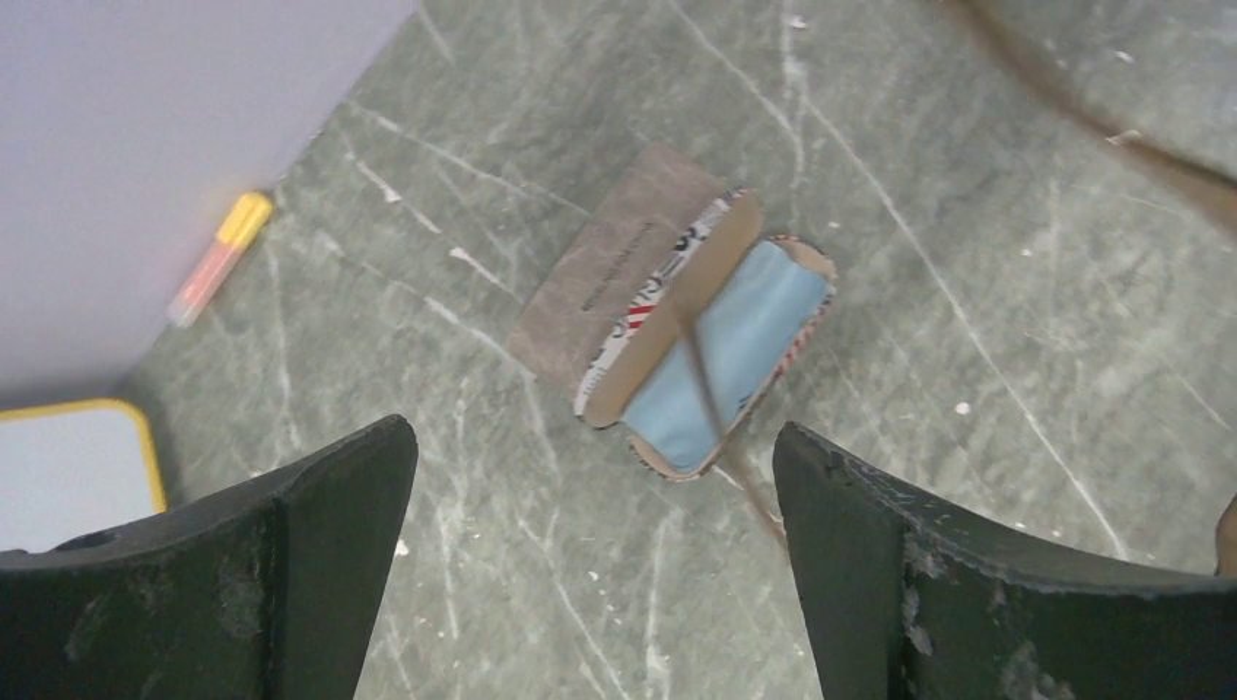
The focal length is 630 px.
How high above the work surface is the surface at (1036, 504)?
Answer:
approx. 0.0 centimetres
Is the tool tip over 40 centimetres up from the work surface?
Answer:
no
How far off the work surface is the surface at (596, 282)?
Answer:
approx. 3.4 centimetres
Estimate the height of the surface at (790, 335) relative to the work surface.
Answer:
approx. 2.7 centimetres
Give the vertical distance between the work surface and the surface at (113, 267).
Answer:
approx. 5.7 centimetres
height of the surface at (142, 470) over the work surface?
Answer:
approx. 2.8 centimetres
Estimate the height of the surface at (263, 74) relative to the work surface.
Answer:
approx. 5.8 centimetres
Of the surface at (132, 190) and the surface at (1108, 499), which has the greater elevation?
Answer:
the surface at (132, 190)
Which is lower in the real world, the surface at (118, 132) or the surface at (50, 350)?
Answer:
the surface at (50, 350)
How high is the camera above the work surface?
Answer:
approx. 39.4 centimetres
